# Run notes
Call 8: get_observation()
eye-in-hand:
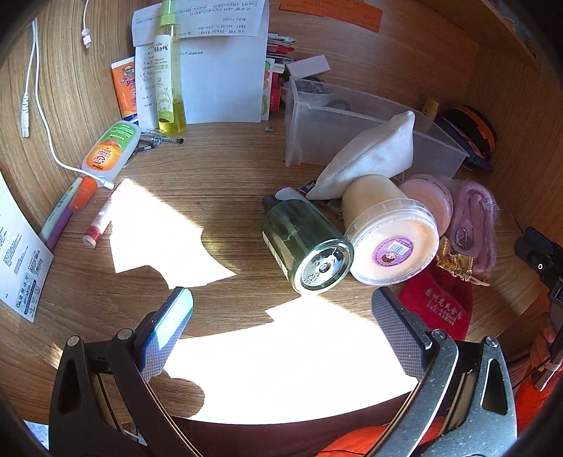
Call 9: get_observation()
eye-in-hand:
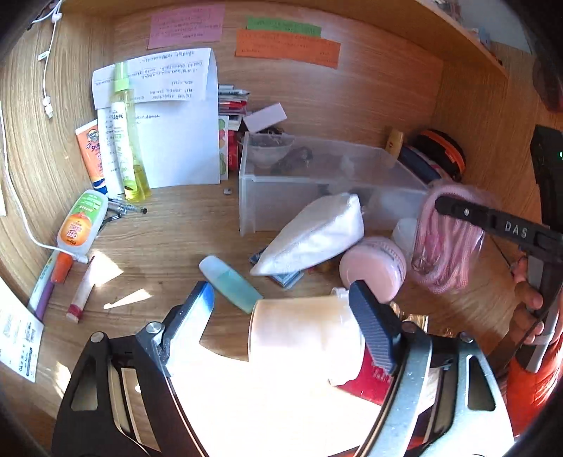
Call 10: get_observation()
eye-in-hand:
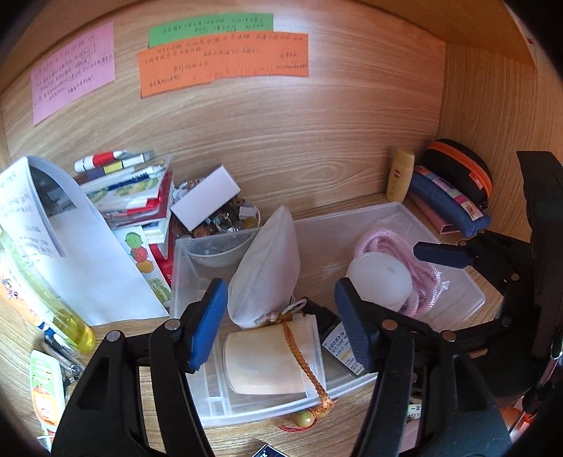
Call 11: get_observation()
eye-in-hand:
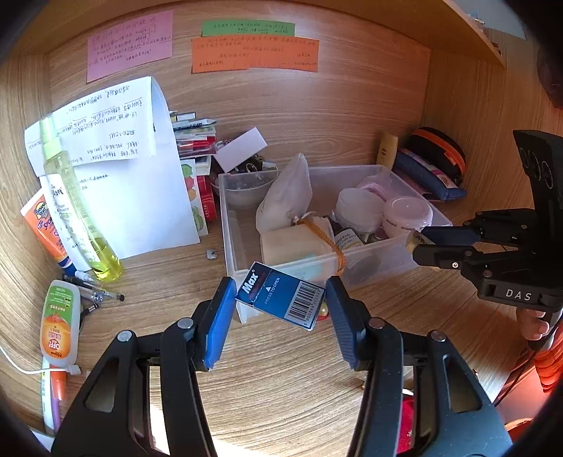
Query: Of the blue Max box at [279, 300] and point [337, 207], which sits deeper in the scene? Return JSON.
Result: {"answer": "point [337, 207]"}
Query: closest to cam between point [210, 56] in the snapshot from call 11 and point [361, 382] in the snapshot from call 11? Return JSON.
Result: {"answer": "point [361, 382] in the snapshot from call 11"}
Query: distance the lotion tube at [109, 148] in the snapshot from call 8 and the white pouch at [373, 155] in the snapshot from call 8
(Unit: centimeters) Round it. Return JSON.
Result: {"answer_cm": 29}
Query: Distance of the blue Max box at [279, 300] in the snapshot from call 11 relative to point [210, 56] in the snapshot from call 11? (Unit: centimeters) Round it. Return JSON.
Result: {"answer_cm": 33}
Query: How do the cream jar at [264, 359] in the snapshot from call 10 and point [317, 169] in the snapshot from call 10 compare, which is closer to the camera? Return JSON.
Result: {"answer": "cream jar at [264, 359] in the snapshot from call 10"}
